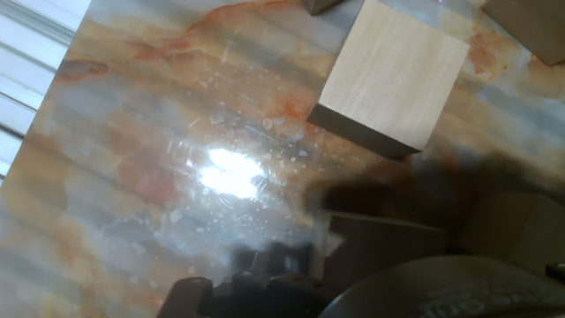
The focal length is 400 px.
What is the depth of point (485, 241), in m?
0.225
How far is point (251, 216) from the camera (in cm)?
25.1
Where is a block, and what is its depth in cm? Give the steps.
Position in the image: (395, 71)
Edges: (360, 145), (419, 22)
Span in pixels = √((419 - 360)² + (145 - 22)²) = 136 px
True span ≈ 7.5 cm
Depth = focal length · true span / span in pixels = 400 · 7.5 / 136 = 22.1 cm
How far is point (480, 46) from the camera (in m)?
0.266
